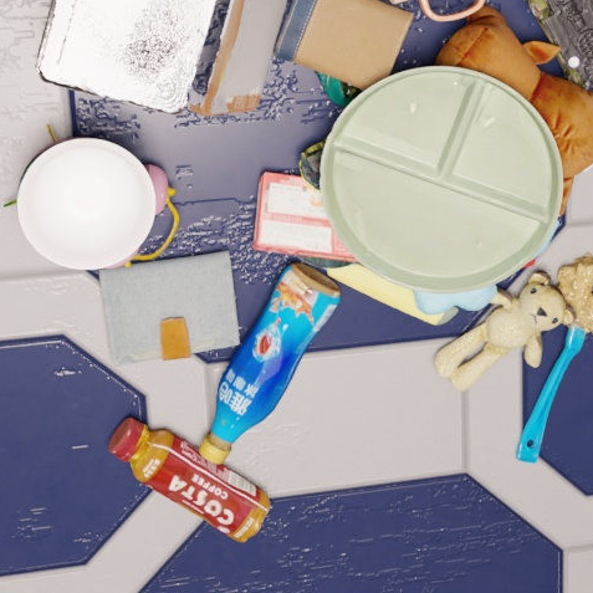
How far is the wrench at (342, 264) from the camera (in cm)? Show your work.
Opposite edges: (303, 263), (530, 266)
Real size across the line of sight ~ 23.6 cm
Size in the image = sqrt((530 - 303)**2 + (266 - 263)**2) = 227 px
Focal length ~ 1140 px
Distance from the camera = focal length * real size / size in the image = 1140 * 23.6 / 227 = 118.5 cm
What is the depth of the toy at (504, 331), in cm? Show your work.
Opposite edges: (456, 388), (558, 290)
Real size across the line of sight ~ 14.9 cm
Size in the image = sqrt((558 - 456)**2 + (388 - 290)**2) = 141 px
Distance from the camera = focal length * real size / size in the image = 1140 * 14.9 / 141 = 120.5 cm
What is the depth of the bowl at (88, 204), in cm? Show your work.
Opposite edges: (16, 208), (160, 208)
Real size across the line of sight ~ 13.0 cm
Size in the image = 160 - 16 = 144 px
Distance from the camera = focal length * real size / size in the image = 1140 * 13.0 / 144 = 102.9 cm
